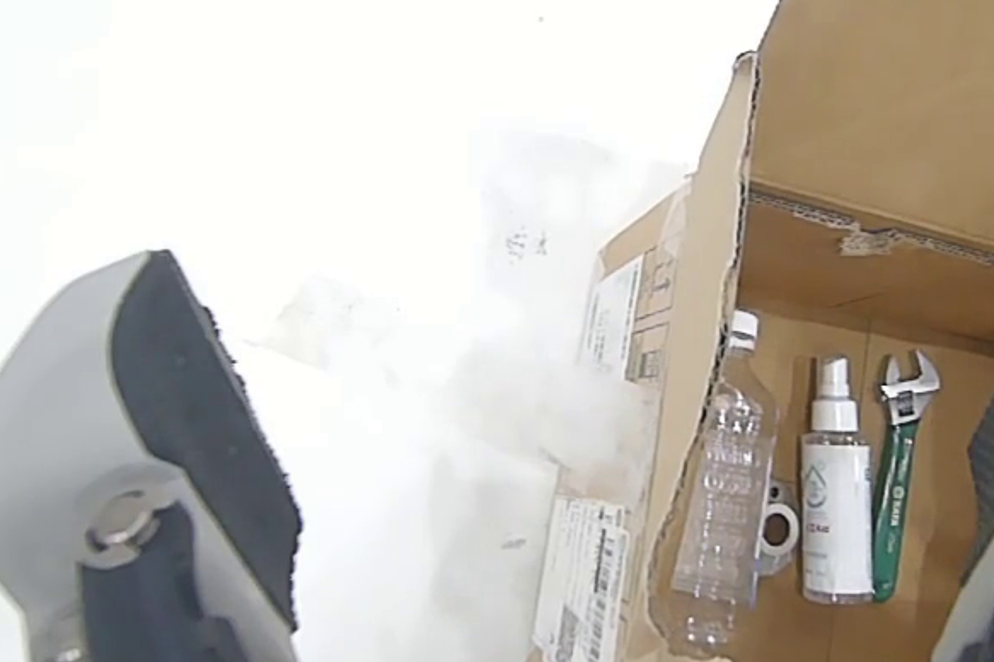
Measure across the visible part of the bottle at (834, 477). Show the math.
Actual size ≈ 13.8 cm
Edge pixels: (833, 357), (837, 603)
Apparent size = sqrt((837 - 833)^2 + (603 - 357)^2) = 246 px
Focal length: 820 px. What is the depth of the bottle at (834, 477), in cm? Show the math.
Distance from the camera = focal length * actual size / apparent size = 820 * 13.8 / 246 = 46.0 cm
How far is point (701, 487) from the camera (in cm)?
42.2
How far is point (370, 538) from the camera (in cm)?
42.5
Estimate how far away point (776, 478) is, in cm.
48.5
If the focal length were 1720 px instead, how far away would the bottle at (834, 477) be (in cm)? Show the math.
Distance from the camera = focal length * actual size / apparent size = 1720 * 13.8 / 246 = 96.5 cm
